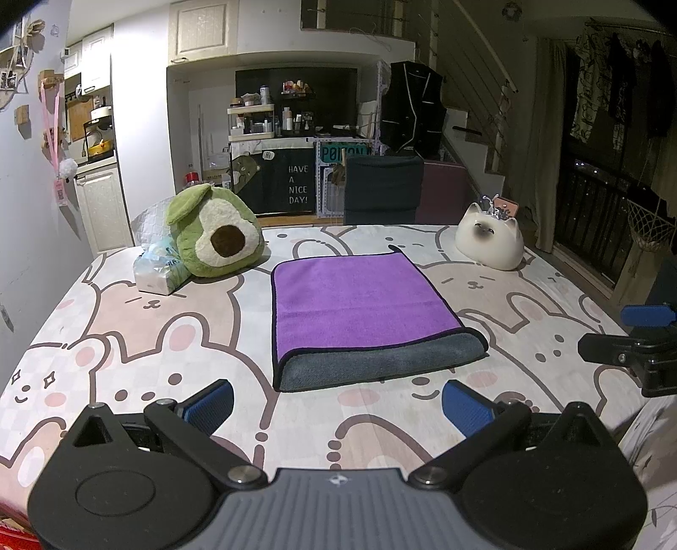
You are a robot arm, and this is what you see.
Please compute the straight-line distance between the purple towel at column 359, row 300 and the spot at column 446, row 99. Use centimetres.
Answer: 219.5 cm
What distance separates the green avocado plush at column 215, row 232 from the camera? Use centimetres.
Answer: 55.5 cm
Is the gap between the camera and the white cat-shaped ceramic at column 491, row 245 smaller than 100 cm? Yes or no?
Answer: Yes
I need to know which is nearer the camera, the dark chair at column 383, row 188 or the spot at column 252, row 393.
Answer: The spot at column 252, row 393
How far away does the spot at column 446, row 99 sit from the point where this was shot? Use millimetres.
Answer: 1879 mm
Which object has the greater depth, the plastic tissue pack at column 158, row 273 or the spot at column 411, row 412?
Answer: The plastic tissue pack at column 158, row 273
